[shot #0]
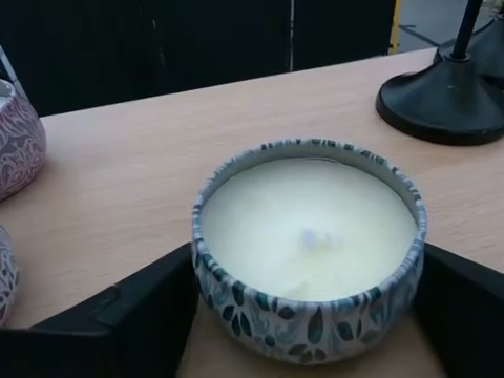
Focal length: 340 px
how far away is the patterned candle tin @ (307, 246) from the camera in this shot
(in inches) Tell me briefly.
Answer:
3.5 inches from the camera.
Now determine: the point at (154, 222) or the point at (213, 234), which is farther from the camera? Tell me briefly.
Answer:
The point at (154, 222) is farther.
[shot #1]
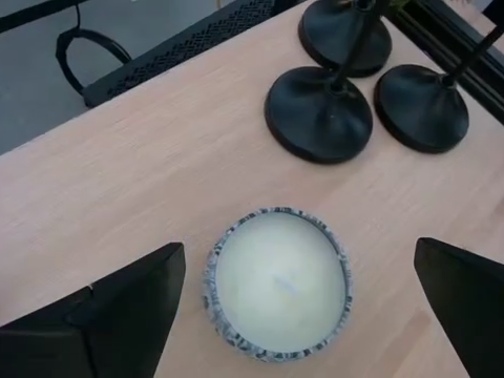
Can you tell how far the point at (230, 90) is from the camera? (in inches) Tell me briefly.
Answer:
The depth is 7.9 inches.
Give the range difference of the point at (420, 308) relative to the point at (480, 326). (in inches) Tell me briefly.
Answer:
3.7 inches, approximately.
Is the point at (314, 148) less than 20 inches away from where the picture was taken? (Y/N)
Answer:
Y.
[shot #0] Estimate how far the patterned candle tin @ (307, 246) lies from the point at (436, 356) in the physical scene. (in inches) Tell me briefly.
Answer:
That's roughly 1.9 inches.
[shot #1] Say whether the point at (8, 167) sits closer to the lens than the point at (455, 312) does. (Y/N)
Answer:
N.
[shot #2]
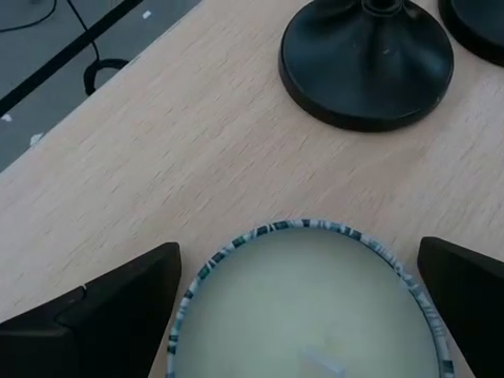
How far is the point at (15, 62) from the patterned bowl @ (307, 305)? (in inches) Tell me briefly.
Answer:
My estimate is 72.1 inches.
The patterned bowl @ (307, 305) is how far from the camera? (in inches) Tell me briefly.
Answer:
3.0 inches or so.
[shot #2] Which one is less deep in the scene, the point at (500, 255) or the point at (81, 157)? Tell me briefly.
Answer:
The point at (500, 255) is in front.
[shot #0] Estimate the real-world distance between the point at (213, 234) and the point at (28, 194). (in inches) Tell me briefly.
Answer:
Around 4.2 inches.
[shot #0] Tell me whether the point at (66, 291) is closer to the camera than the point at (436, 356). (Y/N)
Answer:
N.
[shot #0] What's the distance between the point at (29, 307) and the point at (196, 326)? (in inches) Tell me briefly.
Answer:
I'd say 2.1 inches.
